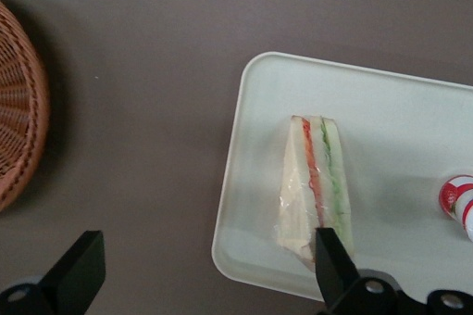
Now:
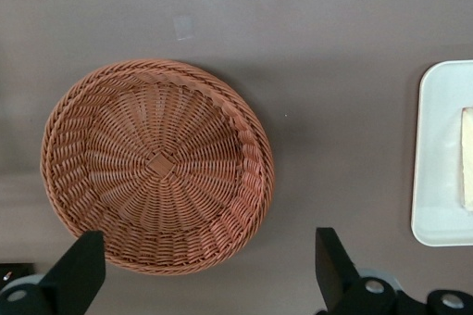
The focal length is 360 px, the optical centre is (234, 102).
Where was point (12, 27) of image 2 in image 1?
out of view
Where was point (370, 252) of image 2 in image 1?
[166, 268]
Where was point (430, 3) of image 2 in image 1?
out of view
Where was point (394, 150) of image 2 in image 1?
[209, 148]
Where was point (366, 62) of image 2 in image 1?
[190, 35]
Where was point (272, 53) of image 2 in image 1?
[94, 3]
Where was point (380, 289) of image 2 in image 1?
on the gripper
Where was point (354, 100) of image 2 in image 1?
[171, 77]
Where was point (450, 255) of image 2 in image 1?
[257, 298]
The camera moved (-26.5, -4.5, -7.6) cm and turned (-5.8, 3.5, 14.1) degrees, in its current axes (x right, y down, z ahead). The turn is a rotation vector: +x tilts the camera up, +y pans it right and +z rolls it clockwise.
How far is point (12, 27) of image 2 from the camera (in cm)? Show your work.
Match in image 1: out of view, so can't triangulate
Estimated depth ≈ 47.5 cm
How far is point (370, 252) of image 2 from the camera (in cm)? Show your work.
Match in image 1: (166, 268)
Lens distortion: small
With the camera's turn undone = (166, 268) rotated by (5.8, -3.5, -14.1) degrees = (184, 241)
Parallax in x = 184 - 370 = -186 px
Pixels from centre = 184 - 234 = -50 px
Depth = (focal length * move right - pixels from centre * move ahead) / parallax = (360 * (-26.5) - (-50) * (-7.6)) / (-186) = (-9540 - 380) / (-186) = -9920 / (-186) = 53.3 cm
